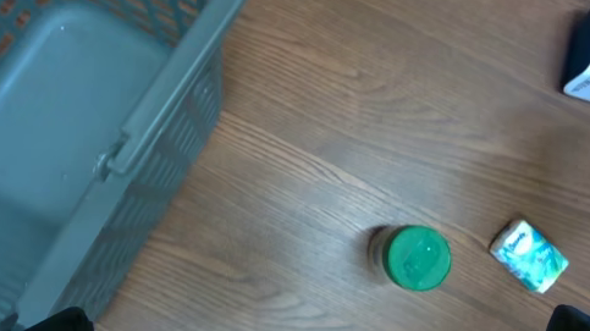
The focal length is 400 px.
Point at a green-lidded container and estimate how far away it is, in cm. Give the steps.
Position in the image: (408, 248)
Endpoints: (410, 226), (410, 290)
Size in pixels = 290 - 226 = 64 px
True size: about 6.3 cm
Depth = focal length * true size / size in pixels = 400 * 6.3 / 64 = 39.4 cm
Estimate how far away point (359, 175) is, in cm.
48.4
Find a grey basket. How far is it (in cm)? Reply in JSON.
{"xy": [66, 110], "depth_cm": 46.1}
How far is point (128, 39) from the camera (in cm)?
47.5
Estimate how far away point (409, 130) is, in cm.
49.6
